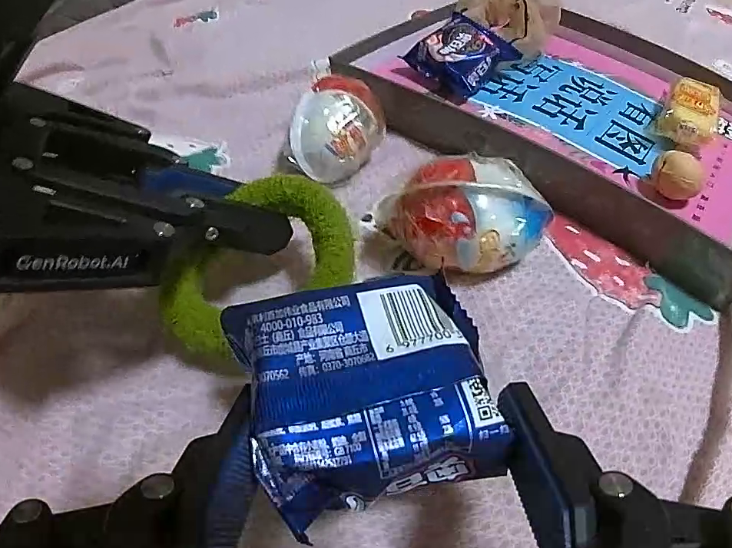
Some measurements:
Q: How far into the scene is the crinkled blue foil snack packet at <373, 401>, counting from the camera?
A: About 100mm
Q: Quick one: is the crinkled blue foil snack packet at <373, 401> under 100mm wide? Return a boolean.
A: True
